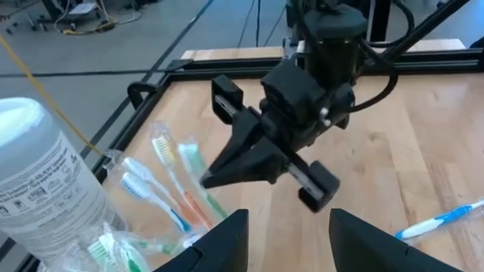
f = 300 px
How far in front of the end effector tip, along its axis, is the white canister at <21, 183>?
15.0 cm.
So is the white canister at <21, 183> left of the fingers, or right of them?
Left.
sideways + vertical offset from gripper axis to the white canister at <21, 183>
Left by 23.0 cm and down by 5.0 cm.
